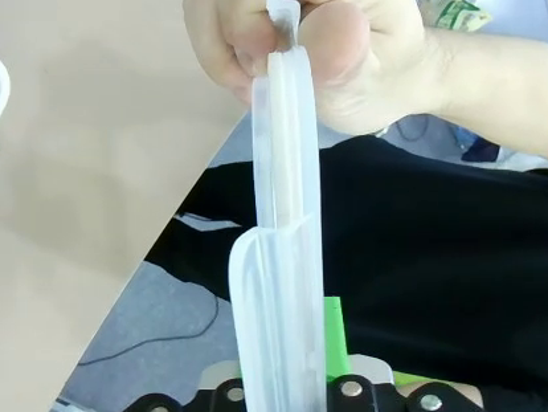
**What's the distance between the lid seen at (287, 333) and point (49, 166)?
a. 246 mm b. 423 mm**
b

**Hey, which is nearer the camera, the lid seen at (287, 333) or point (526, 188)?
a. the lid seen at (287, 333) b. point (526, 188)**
a

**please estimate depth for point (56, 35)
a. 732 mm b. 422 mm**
b

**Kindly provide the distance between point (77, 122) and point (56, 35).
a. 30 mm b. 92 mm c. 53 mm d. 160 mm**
b

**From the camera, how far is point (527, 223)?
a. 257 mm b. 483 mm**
b

